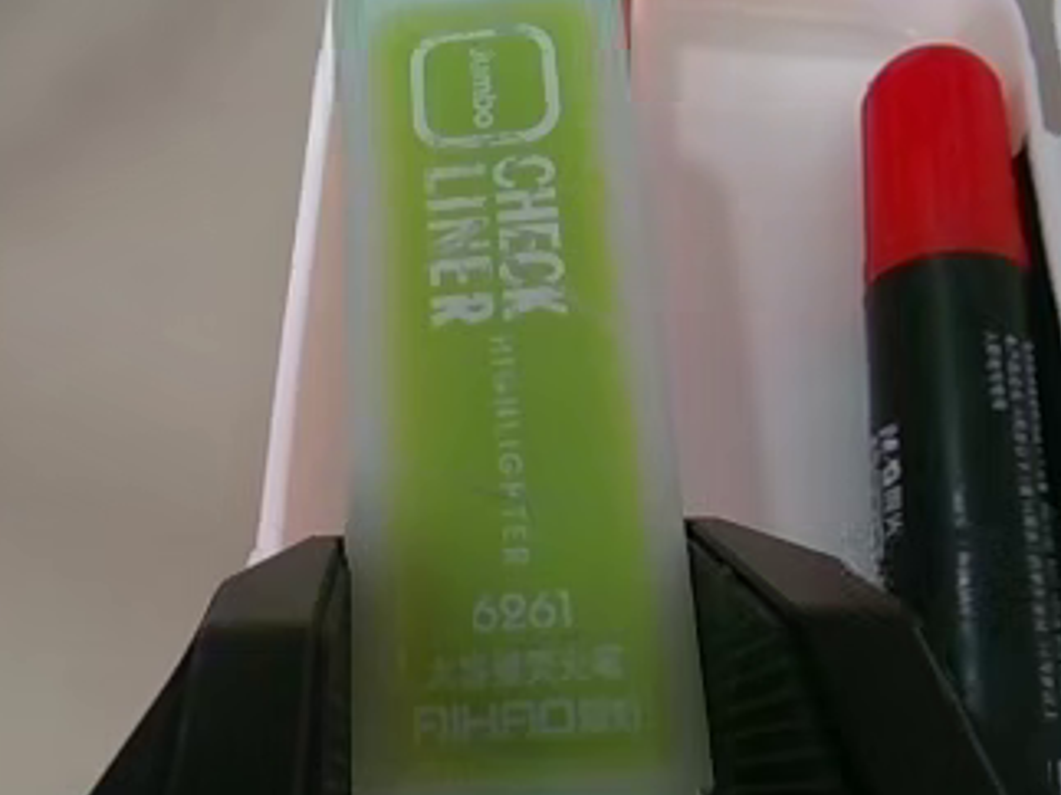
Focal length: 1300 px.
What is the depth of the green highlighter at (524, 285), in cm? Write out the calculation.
Real span: about 2.3 cm
Opposite edges: (347, 292), (640, 282)
Apparent span = sqrt((640 - 347)^2 + (292 - 282)^2) = 293 px
Depth = focal length * real span / apparent span = 1300 * 2.3 / 293 = 10.2 cm
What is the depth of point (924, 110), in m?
0.16
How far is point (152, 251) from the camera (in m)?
0.18
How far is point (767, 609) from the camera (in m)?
0.08
